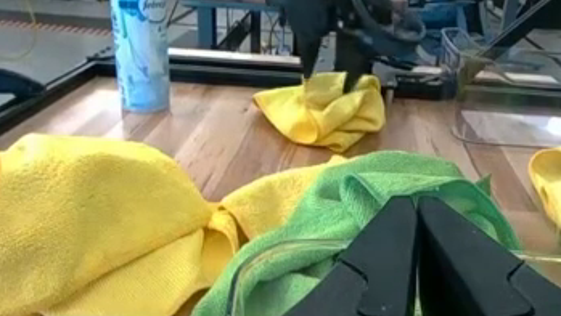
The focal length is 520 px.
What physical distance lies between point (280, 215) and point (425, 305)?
1.130 feet

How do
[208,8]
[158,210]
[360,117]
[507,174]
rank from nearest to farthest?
[158,210] → [507,174] → [360,117] → [208,8]

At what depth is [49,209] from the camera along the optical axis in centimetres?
32.3

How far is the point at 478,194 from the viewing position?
14.50 inches

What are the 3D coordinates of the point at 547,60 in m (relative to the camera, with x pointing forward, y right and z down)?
(0.677, 0.375, -0.138)

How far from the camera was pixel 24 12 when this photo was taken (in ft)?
15.865

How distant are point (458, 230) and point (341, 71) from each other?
1.685 feet

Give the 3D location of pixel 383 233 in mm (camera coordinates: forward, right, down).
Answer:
(84, 17, 12)

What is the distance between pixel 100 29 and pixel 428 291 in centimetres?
461.0

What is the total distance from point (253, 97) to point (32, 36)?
3.986 metres

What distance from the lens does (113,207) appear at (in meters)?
0.371

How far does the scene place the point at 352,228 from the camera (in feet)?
1.134

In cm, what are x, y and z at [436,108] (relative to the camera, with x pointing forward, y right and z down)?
(70.6, 21.9, -7.0)

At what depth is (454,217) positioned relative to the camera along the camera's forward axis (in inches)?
3.52

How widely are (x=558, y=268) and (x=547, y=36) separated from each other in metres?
0.451

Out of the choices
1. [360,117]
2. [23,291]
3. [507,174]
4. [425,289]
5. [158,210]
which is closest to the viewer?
[425,289]

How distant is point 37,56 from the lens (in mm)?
3707

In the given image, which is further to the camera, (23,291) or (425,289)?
(23,291)

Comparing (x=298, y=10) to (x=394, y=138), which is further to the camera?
(x=394, y=138)

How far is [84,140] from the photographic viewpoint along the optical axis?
381 millimetres

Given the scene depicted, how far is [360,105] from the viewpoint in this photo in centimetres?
57.4

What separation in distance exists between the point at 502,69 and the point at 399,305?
0.632 metres
